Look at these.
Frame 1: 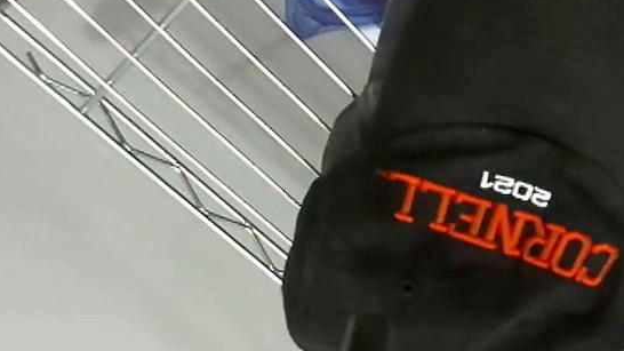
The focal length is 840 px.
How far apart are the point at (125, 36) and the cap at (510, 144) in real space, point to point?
~546 mm

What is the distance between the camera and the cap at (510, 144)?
Its depth is about 359 mm.

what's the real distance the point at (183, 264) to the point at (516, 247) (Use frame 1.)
Roughly 463 mm in a straight line.

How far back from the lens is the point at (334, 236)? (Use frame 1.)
Maybe 393 mm.

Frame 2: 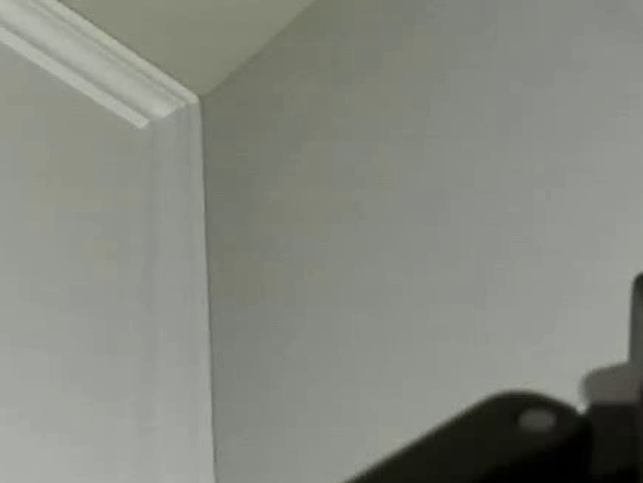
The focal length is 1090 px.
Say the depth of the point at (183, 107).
Depth: 1473 mm.

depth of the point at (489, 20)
I'd say 1129 mm.

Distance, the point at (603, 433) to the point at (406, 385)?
Approximately 854 mm.

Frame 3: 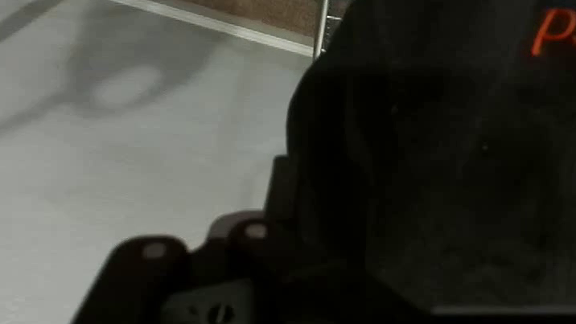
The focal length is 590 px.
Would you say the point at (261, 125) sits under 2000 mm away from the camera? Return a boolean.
True

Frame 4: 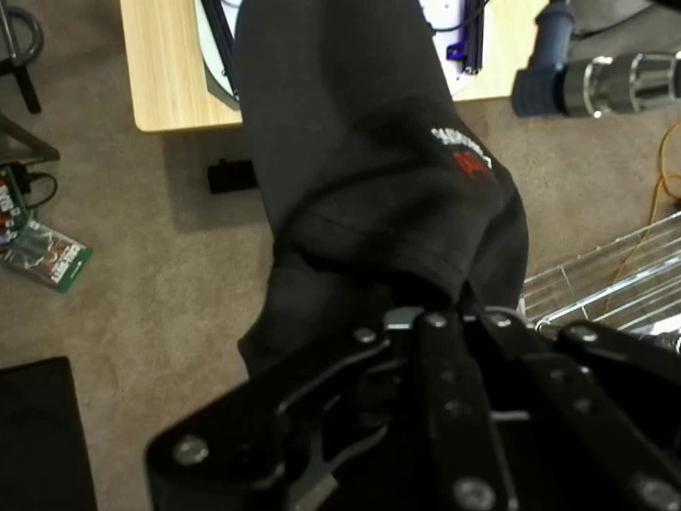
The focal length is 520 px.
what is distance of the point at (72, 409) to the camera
Depth: 1357 mm.

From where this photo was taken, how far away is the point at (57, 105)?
Its depth is about 1491 mm.

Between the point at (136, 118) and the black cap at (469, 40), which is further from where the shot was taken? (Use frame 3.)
The point at (136, 118) is deeper.

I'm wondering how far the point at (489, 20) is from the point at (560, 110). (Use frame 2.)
roughly 185 mm

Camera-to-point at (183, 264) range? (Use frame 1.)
776 mm, roughly.

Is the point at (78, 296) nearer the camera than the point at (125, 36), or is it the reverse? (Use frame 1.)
That would be the point at (78, 296).

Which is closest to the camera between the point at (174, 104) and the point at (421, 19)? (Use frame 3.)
Should be the point at (421, 19).

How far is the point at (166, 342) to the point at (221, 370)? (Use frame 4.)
Estimated: 171 mm.

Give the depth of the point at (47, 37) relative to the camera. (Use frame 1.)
The camera is 771 mm from the point at (47, 37).

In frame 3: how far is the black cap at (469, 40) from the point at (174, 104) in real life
I get 725 mm.

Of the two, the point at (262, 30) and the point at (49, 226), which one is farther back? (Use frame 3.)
The point at (262, 30) is further.

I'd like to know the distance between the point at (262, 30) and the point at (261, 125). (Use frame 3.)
Close to 396 mm.

